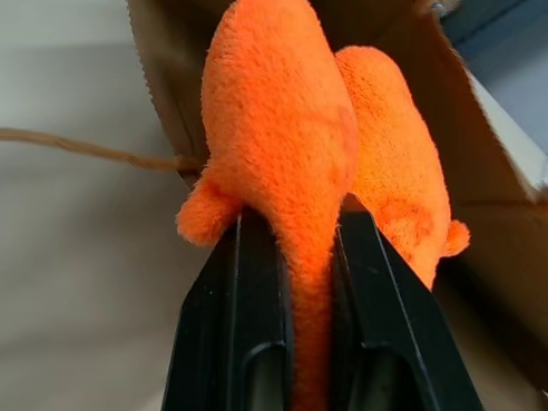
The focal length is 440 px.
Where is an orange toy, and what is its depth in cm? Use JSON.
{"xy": [398, 184], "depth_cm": 10.6}
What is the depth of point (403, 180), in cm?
10.7
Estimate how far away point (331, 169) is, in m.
0.075
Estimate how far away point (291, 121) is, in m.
0.075
